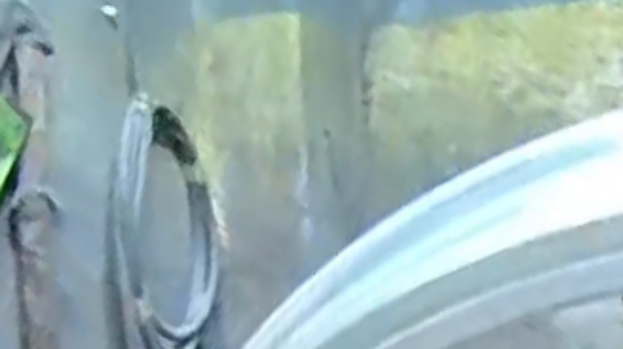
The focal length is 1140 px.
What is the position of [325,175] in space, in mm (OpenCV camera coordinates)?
(13, 1, 1087)

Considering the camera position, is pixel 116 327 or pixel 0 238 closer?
pixel 0 238

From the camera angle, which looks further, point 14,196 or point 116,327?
point 116,327

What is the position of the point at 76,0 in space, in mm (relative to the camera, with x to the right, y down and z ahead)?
(-183, -136, 887)

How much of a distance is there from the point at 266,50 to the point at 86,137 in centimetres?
23.3

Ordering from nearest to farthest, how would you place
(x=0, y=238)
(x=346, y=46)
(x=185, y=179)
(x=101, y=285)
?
(x=0, y=238) < (x=101, y=285) < (x=185, y=179) < (x=346, y=46)

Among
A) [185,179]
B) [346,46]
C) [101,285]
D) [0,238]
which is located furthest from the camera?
[346,46]

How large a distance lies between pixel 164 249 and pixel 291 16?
0.798ft

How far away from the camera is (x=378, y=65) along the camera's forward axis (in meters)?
1.19

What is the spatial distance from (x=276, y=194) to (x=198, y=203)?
8.1 centimetres

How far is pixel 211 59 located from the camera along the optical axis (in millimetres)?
1051

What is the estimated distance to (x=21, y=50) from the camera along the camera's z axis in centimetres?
80.1

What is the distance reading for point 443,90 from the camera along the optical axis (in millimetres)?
1180

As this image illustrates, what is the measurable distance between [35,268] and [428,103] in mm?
518

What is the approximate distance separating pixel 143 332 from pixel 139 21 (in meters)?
0.27

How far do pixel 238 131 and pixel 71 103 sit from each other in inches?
9.31

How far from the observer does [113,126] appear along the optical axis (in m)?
0.91

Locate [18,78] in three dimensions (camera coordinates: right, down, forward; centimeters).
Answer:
(-20.6, -6.7, 79.5)

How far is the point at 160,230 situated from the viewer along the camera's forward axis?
0.96 m

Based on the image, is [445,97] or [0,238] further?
[445,97]

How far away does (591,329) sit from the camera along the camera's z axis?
3.668 ft

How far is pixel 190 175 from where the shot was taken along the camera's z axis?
102.7cm

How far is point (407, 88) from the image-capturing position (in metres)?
1.18
